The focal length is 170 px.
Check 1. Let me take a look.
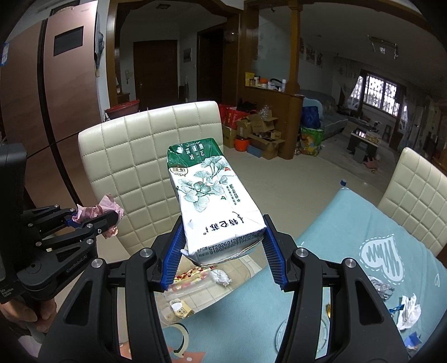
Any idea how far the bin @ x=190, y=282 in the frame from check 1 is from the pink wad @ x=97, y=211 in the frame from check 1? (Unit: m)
My estimate is 0.45 m.
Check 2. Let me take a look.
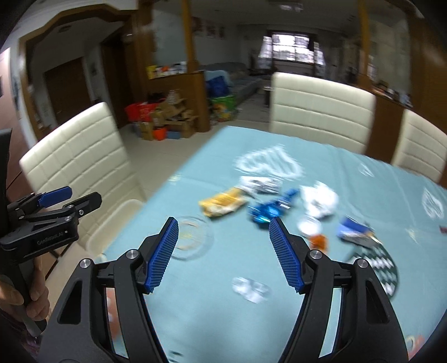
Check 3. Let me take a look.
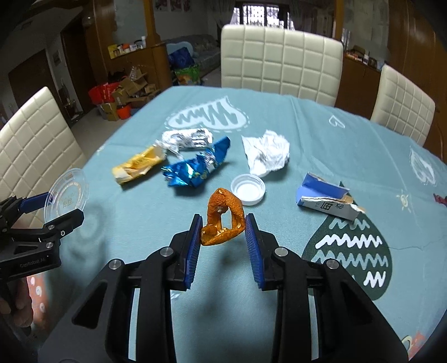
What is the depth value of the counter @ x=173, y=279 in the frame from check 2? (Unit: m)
Maybe 0.22 m.
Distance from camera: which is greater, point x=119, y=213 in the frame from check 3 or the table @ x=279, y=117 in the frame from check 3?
It's the table @ x=279, y=117 in the frame from check 3.
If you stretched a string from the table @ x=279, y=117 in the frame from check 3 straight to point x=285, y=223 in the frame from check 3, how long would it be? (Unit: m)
Estimated: 0.23 m.
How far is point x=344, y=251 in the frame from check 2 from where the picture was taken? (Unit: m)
Estimated at 0.22 m.
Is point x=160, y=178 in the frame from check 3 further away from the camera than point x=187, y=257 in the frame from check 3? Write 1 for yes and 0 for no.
1
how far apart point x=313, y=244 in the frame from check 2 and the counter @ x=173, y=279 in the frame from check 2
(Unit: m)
Best guess: 0.22 m.
